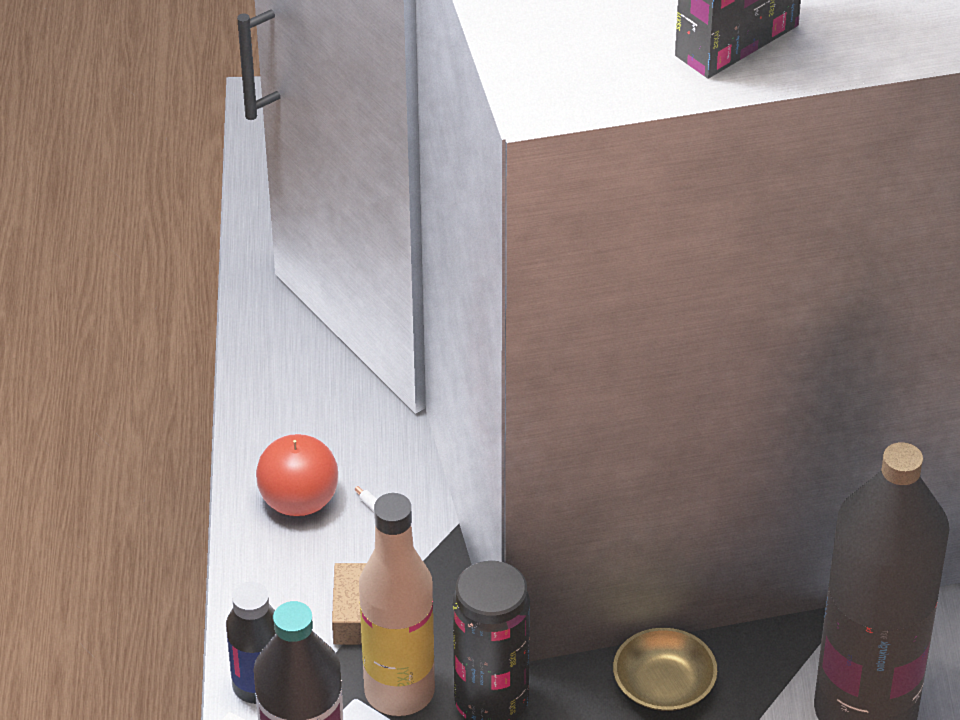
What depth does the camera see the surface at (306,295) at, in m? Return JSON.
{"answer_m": 2.77}

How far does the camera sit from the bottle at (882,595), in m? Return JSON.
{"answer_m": 2.27}

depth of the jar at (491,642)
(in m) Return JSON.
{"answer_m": 2.34}

